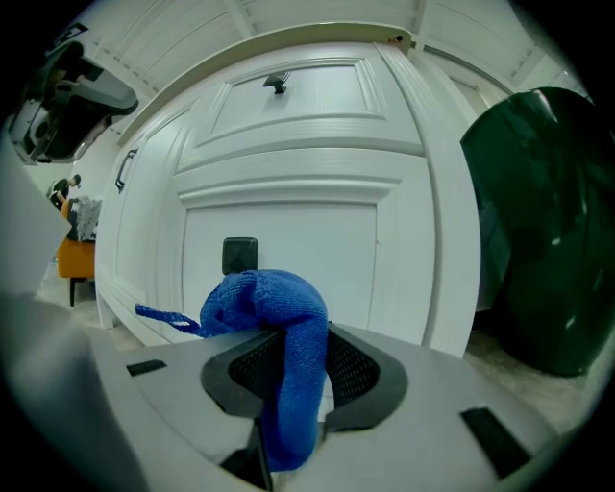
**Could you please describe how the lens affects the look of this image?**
Strong fisheye distortion with dark corners

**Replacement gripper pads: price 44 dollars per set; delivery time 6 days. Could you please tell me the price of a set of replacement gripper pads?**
44 dollars

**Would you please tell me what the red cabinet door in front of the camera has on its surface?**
The cabinet door is actually white, and it has raised panel moulding and a dark knob.

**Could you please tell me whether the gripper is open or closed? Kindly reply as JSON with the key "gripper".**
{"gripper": "closed"}

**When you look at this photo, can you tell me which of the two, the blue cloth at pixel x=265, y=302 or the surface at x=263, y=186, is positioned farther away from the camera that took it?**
the surface at x=263, y=186

